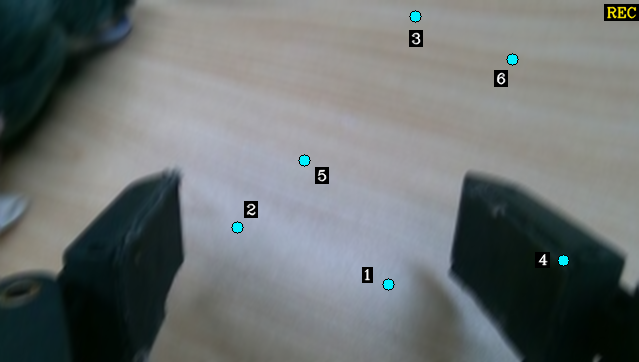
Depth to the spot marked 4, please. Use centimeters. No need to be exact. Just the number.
7
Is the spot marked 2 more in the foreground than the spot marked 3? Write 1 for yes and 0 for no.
1
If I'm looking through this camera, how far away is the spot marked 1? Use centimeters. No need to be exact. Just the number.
11
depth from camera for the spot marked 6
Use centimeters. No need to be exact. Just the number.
16
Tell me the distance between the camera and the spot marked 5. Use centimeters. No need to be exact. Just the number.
13
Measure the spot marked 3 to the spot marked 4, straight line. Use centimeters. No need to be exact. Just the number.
13
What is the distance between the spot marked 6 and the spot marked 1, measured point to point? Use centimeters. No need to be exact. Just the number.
10
